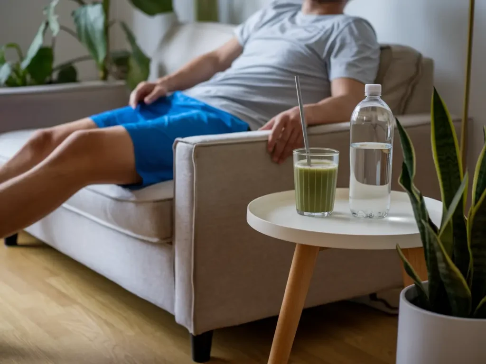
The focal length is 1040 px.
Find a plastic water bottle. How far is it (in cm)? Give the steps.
Pixel: (370, 156)
Endpoints: (369, 217), (373, 84)
Size in pixels = sqrt((373 - 369)^2 + (217 - 84)^2) = 133 px
True size ≈ 26.8 cm
Depth = focal length * true size / size in pixels = 1040 * 26.8 / 133 = 209.6 cm
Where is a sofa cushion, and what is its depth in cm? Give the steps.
Pixel: (399, 75)
Endpoints: (396, 114), (401, 45)
Size in pixels = sqrt((401 - 396)^2 + (114 - 45)^2) = 69 px
True size ≈ 18.4 cm
Depth = focal length * true size / size in pixels = 1040 * 18.4 / 69 = 277.3 cm
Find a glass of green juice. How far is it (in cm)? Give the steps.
Pixel: (315, 180)
Endpoints: (314, 216), (316, 148)
Size in pixels = sqrt((316 - 314)^2 + (216 - 148)^2) = 68 px
True size ≈ 13.7 cm
Depth = focal length * true size / size in pixels = 1040 * 13.7 / 68 = 209.5 cm
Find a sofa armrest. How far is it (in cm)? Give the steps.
Pixel: (224, 214)
Endpoints: (176, 266), (426, 115)
Size in pixels = sqrt((426 - 176)^2 + (266 - 115)^2) = 292 px
True size ≈ 67.2 cm
Depth = focal length * true size / size in pixels = 1040 * 67.2 / 292 = 239.3 cm
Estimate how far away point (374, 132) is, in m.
2.150
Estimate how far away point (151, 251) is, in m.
2.520
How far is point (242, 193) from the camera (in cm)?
238.4
